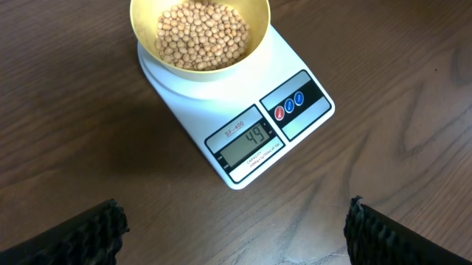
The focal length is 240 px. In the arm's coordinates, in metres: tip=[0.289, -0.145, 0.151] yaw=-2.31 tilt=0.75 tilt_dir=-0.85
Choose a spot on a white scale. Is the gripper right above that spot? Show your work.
White scale: pixel (248, 114)
Where the gripper would land: (221, 208)
Error right in the picture: about 0.023 m
Error up in the picture: about 0.094 m
Picture right, in the arm's axes = (cos(yaw), sin(yaw)) = (cos(-2.31), sin(-2.31)) = (-0.674, -0.739)
Picture up, in the arm's axes = (-sin(yaw), cos(yaw)) = (0.739, -0.674)
Move = error right * picture right + error up * picture up = 0.023 * (-0.674, -0.739) + 0.094 * (0.739, -0.674) = (0.054, -0.080) m
Target = tip + move = (0.289, -0.145) + (0.054, -0.080) = (0.343, -0.225) m
Length of the move = sqrt(0.054^2 + (-0.080)^2) = 0.097 m
Lined up (within 0.02 m)? 0.097 >= 0.02, so no
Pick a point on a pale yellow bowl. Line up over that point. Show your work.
Pale yellow bowl: pixel (144, 18)
Where the gripper would land: (221, 208)
Error right in the picture: about -0.075 m
Error up in the picture: about 0.161 m
Picture right, in the arm's axes = (cos(yaw), sin(yaw)) = (cos(-2.31), sin(-2.31)) = (-0.674, -0.739)
Picture up, in the arm's axes = (-sin(yaw), cos(yaw)) = (0.739, -0.674)
Move = error right * picture right + error up * picture up = -0.075 * (-0.674, -0.739) + 0.161 * (0.739, -0.674) = (0.170, -0.053) m
Target = tip + move = (0.289, -0.145) + (0.170, -0.053) = (0.459, -0.198) m
Length of the move = sqrt(0.170^2 + (-0.053)^2) = 0.178 m
Already lined up (within 0.02 m)? 0.178 >= 0.02, so no
